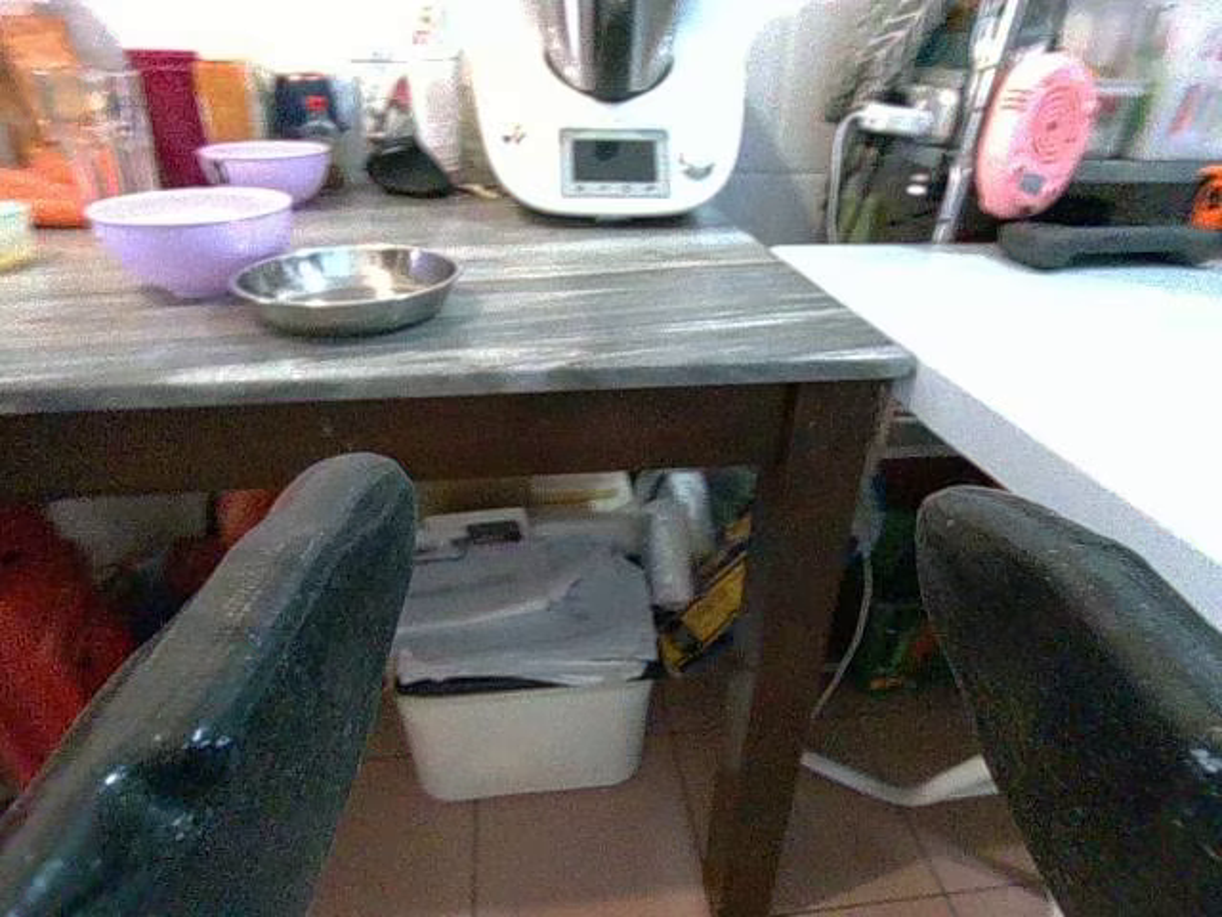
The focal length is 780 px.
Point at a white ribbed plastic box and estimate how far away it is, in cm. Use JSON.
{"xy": [537, 740], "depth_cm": 99.2}
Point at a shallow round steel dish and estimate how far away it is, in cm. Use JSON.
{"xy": [302, 306], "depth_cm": 49.1}
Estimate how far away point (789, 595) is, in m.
0.641
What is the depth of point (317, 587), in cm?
7.1
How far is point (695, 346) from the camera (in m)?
0.520
